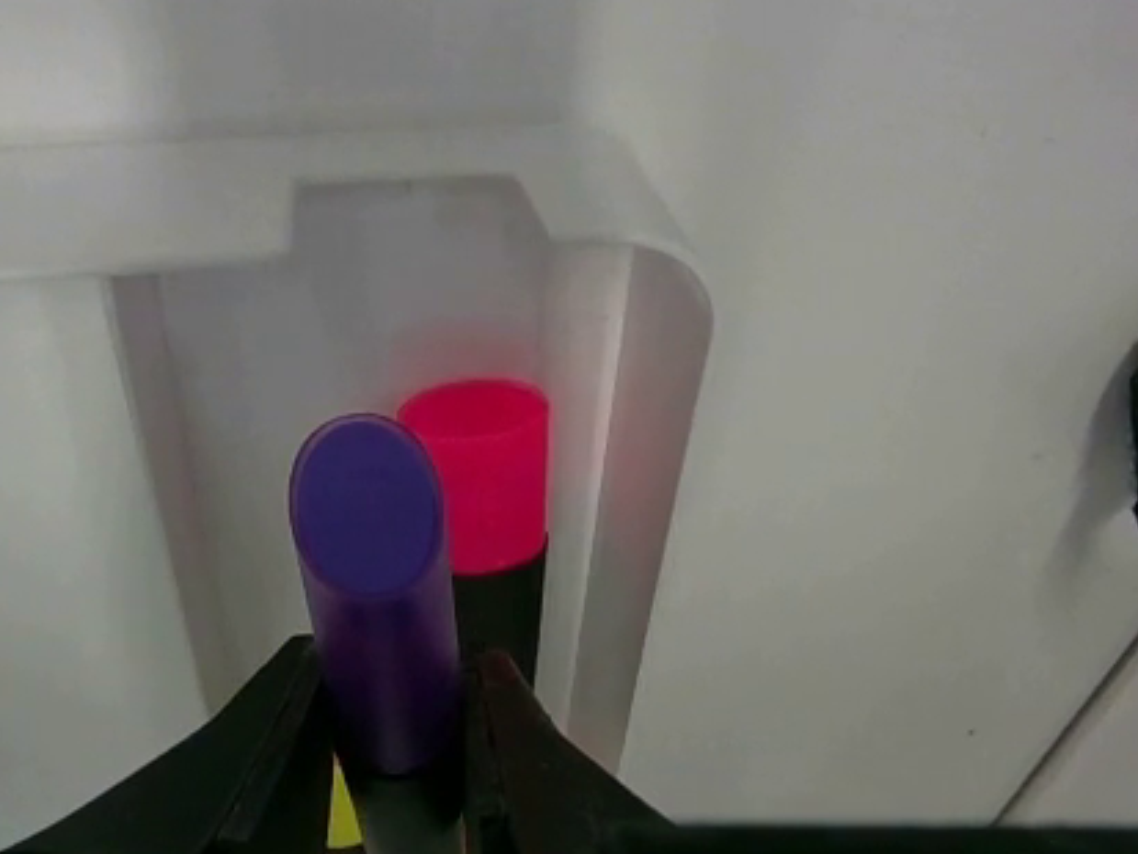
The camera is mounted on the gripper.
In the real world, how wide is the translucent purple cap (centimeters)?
Roughly 1.4 cm

